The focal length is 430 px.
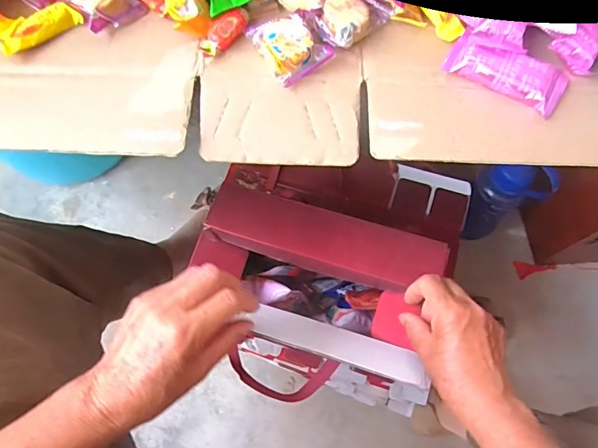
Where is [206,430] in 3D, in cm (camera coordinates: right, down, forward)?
(-14.8, 32.9, 68.8)

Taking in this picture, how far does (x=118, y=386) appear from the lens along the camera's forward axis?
305 millimetres

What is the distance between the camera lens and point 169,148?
1.158 ft

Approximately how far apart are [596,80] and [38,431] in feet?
1.665

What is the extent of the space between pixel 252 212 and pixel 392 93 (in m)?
0.198

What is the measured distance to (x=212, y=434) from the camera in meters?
0.687

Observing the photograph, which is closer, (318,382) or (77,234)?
(318,382)

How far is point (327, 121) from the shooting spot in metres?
0.368

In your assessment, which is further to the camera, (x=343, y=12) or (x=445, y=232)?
(x=445, y=232)

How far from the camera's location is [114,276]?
1.944 feet

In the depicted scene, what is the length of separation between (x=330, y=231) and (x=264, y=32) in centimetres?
20.9

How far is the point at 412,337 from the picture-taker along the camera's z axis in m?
0.414

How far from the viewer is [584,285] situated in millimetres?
800

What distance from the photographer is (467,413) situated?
0.335 m

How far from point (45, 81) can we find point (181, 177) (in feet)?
1.608

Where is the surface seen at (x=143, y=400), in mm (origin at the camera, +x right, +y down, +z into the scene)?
(-110, 125, 305)

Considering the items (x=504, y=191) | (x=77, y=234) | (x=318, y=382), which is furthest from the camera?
(x=504, y=191)

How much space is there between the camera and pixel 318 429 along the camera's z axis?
0.697 metres

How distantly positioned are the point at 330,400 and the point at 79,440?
0.491 meters

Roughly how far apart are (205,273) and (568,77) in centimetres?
34.4

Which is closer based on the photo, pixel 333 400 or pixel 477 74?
pixel 477 74

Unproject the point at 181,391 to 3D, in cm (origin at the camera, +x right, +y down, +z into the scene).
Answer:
(-8.9, 12.7, 32.7)

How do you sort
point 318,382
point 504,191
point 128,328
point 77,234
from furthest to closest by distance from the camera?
point 504,191, point 77,234, point 318,382, point 128,328
